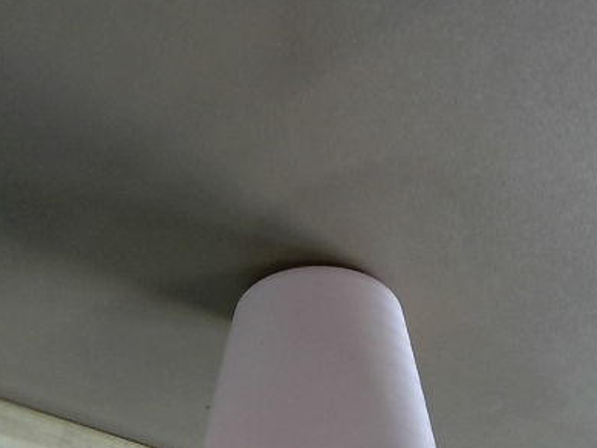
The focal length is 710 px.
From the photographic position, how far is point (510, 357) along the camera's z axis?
282mm

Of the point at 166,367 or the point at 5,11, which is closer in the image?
the point at 5,11

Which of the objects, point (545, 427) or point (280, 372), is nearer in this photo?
point (280, 372)

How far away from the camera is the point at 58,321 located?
0.261 meters

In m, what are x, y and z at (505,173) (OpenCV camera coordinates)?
(0.058, -0.014, 0.196)

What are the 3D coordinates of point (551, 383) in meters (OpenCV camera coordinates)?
(0.108, 0.068, 0.300)

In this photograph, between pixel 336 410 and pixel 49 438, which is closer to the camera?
pixel 336 410

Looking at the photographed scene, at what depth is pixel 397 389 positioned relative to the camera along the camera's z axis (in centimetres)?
20.4

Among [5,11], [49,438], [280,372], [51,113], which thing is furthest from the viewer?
[49,438]

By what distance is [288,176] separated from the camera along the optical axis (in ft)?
0.648

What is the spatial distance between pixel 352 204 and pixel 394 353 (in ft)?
0.155

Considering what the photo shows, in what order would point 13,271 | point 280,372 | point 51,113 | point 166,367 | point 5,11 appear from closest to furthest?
point 5,11
point 51,113
point 280,372
point 13,271
point 166,367

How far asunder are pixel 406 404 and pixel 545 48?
0.344 feet

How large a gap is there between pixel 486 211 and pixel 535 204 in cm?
1.4

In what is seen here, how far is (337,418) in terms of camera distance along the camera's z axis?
189mm

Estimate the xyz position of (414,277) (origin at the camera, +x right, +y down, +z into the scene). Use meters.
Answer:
(0.039, 0.018, 0.238)

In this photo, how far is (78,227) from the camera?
0.711ft

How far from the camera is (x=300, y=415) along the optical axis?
190 millimetres

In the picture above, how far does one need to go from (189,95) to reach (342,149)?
0.043 meters

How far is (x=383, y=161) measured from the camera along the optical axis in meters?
0.193

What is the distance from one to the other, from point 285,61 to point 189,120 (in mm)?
31

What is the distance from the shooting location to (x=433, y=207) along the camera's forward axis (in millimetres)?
208

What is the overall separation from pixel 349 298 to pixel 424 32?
0.092 meters
